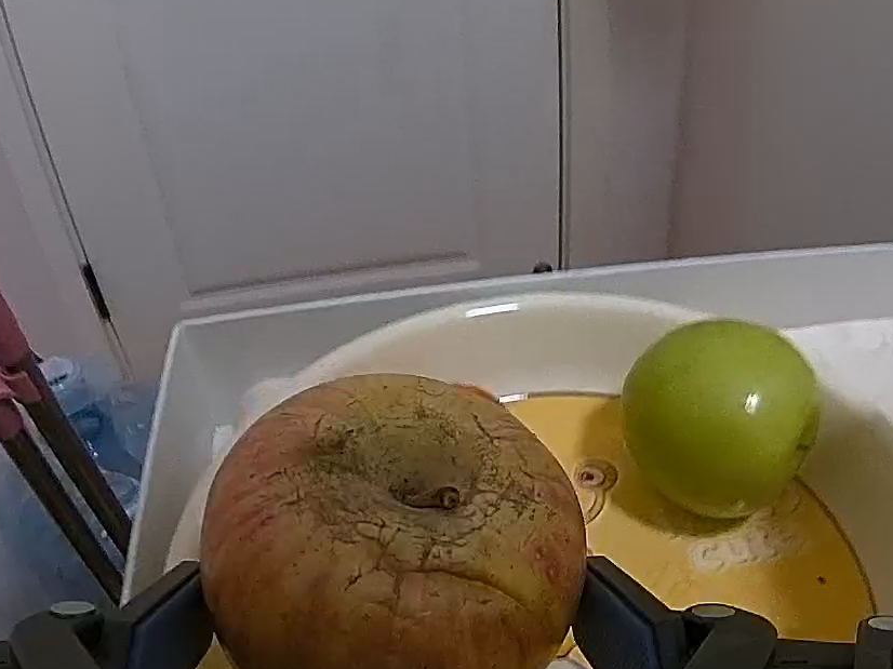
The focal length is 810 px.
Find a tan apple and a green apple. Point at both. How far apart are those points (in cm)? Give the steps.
Tan apple: pixel (390, 532), depth: about 12.1 cm
Green apple: pixel (720, 405), depth: about 18.9 cm
Gap in the image plane: about 8.3 cm
Depth gap = 18.9 - 12.1 = 6.8 cm
Distance = sqrt(gap in the image plane^2 + depth gap^2) = sqrt(8.3^2 + 6.8^2) = 10.7 cm
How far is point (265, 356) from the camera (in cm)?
25.4
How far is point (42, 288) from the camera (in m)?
1.176
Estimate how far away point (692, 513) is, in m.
0.219
